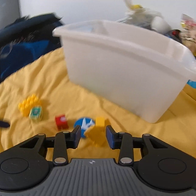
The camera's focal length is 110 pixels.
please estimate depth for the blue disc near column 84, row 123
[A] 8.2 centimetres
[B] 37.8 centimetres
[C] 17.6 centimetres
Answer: C
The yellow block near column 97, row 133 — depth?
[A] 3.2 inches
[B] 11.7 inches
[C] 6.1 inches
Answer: C
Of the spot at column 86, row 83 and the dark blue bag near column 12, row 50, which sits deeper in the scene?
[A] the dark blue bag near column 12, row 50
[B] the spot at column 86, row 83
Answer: A
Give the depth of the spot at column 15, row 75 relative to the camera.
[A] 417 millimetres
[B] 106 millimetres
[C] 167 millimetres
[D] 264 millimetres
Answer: D
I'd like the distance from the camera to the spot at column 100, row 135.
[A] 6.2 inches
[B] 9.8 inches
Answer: A
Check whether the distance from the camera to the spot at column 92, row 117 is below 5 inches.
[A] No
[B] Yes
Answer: A
